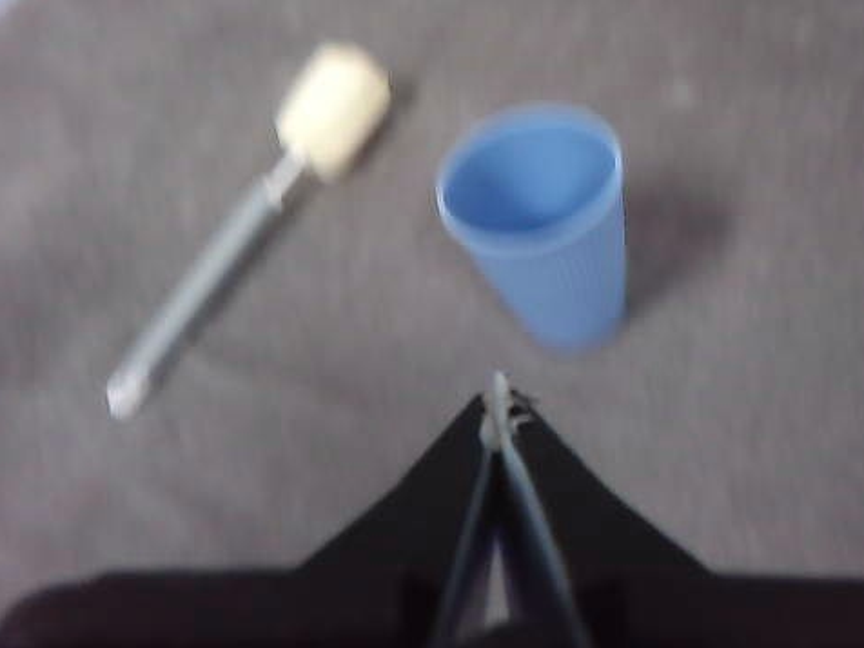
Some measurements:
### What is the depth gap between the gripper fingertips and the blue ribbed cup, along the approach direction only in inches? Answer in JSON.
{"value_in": 10.7}

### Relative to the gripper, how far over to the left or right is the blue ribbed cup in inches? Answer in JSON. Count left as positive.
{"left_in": -0.6}

